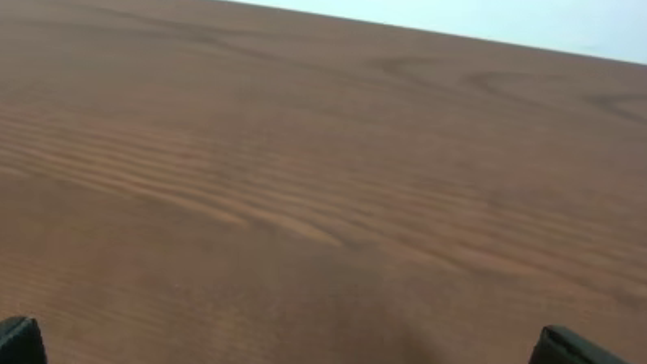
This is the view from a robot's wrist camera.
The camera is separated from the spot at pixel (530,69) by 21.5 inches.
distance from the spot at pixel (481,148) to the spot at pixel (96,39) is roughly 15.0 inches
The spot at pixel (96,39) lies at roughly 20.1 inches from the camera.
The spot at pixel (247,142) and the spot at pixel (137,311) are 6.5 inches apart.
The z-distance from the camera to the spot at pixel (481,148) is 16.8 inches.
